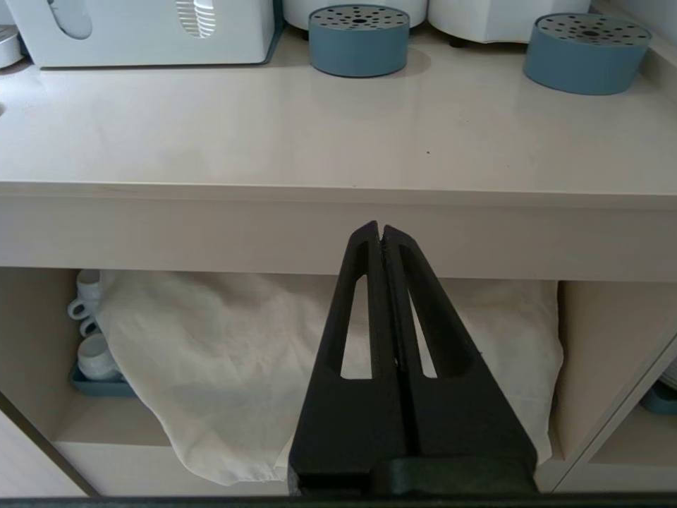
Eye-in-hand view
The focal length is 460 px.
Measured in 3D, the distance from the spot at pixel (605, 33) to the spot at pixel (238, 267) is 45.7 cm.
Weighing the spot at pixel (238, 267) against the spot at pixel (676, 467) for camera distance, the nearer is the spot at pixel (238, 267).
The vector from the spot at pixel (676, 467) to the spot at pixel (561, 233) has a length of 55.4 cm.
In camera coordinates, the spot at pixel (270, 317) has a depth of 65.3 cm.
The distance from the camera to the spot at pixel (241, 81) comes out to 51.7 cm.
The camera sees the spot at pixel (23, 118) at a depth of 45.5 cm.
